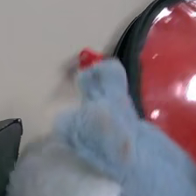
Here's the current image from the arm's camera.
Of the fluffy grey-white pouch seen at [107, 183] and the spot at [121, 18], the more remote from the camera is the spot at [121, 18].
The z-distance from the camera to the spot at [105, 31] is 7 inches.
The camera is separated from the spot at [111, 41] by 7 inches.
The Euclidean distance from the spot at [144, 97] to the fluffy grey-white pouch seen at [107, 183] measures 3 inches.
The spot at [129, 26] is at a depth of 7 inches.
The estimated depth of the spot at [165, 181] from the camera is 3 inches.
